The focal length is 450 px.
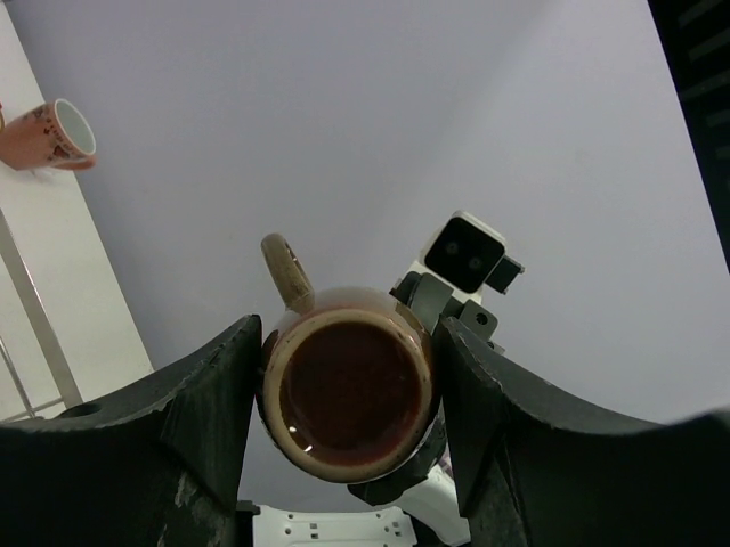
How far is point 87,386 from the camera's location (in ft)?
1.710

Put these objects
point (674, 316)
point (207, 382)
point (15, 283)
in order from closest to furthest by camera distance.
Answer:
point (207, 382) < point (15, 283) < point (674, 316)

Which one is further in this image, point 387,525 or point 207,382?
point 387,525

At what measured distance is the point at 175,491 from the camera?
3.29 inches

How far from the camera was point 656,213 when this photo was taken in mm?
747

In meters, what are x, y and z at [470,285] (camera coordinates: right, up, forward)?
(0.065, -0.006, 0.296)

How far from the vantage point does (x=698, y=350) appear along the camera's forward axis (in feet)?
2.504

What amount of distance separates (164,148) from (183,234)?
0.457 ft

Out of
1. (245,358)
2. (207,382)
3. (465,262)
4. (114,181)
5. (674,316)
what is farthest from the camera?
(674,316)

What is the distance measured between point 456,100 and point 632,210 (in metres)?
0.349

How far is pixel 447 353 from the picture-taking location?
0.430ft

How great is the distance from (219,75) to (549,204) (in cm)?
57.6

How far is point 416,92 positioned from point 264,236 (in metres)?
0.341

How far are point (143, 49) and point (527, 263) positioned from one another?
2.333ft

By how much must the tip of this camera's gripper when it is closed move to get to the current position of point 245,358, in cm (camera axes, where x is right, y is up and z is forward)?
(-2.8, 0.1, -2.0)

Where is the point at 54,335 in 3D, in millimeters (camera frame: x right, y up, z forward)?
(-249, -46, 344)

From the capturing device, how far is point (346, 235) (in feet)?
2.391

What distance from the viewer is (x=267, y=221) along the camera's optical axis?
722 millimetres

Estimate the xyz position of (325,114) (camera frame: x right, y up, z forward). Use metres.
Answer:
(-0.075, 0.262, 0.716)

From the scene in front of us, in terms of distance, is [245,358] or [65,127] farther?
[65,127]

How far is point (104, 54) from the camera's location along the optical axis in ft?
2.281

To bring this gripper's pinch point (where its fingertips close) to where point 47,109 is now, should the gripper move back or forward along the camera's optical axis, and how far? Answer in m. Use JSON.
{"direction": "forward", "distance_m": 0.354}

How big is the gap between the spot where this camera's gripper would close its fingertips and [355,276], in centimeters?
58.7

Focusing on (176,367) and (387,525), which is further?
(387,525)

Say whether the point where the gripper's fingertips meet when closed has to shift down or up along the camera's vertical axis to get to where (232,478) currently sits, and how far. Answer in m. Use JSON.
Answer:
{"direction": "down", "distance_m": 0.029}

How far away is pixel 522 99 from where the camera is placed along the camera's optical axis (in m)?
0.726

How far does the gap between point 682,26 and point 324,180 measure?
1837 mm
